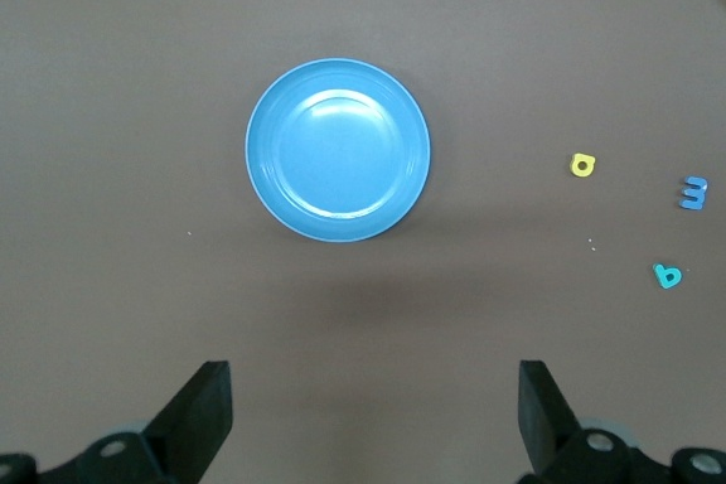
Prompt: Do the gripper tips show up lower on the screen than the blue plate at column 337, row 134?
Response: yes

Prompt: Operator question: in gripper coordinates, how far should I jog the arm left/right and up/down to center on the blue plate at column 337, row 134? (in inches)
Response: 2.6 in to the left, 3.4 in up

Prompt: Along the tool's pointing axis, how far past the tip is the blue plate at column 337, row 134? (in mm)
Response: 381 mm

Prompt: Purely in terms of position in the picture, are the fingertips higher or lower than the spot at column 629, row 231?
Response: lower

